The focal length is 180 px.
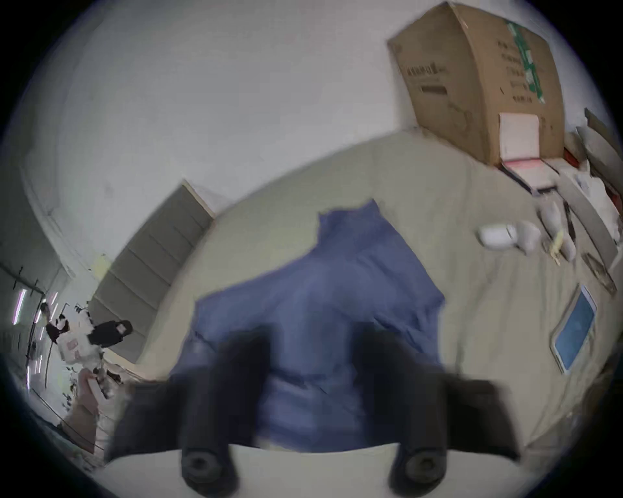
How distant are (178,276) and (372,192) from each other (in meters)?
1.01

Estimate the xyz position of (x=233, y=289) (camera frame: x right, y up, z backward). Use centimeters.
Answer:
(-21.5, -11.0, -47.1)

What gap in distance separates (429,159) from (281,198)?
1.974 feet

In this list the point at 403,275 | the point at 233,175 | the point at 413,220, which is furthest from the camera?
the point at 233,175

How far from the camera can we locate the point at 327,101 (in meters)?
0.75

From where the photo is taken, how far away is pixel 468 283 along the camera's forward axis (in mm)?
227

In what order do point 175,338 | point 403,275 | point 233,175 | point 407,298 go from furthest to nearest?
point 233,175, point 175,338, point 403,275, point 407,298

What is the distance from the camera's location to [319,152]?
0.96m

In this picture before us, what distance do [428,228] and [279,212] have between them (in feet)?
1.68

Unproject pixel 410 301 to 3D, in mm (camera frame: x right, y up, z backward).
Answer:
(154, -81, -254)

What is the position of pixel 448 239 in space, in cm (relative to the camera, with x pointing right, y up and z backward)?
(26.5, 1.9, -29.3)

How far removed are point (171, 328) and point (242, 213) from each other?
63.5cm

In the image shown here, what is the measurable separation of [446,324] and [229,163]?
1285mm

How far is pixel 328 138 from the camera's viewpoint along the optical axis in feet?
2.96

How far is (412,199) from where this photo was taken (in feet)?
1.32

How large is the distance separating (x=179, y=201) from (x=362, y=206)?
3.850 ft

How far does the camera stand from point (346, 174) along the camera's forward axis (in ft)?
2.10

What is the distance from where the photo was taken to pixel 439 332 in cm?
20.9

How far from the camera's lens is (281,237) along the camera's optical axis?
555mm

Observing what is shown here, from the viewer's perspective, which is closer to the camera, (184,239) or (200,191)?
(184,239)

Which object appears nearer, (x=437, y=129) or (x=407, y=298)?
(x=407, y=298)

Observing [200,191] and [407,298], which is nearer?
[407,298]

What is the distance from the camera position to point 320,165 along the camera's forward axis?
0.83 metres
